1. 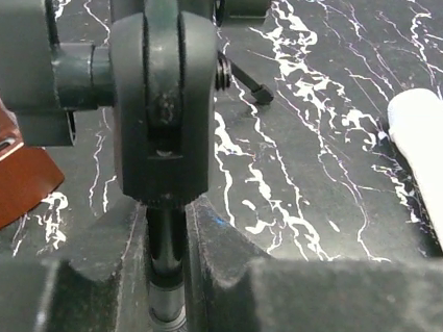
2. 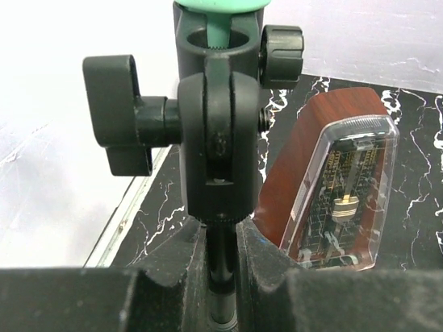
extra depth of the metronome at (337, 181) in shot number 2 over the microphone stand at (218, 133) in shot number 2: 0.103 m
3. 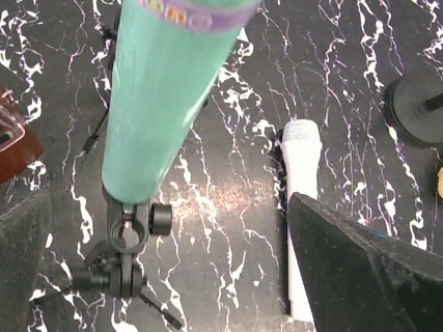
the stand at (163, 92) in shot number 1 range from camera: 0.072 m
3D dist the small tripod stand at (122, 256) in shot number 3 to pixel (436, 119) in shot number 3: 0.535 m
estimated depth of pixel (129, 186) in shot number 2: 0.405 m
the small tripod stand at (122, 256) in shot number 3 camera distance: 0.200 m
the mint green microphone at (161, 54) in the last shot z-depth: 0.105 m
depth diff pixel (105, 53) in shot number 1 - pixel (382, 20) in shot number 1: -0.398 m
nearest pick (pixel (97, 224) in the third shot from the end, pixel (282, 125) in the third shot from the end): pixel (97, 224) in the third shot from the end
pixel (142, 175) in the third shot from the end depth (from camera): 0.084 m
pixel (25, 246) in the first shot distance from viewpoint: 0.309 m
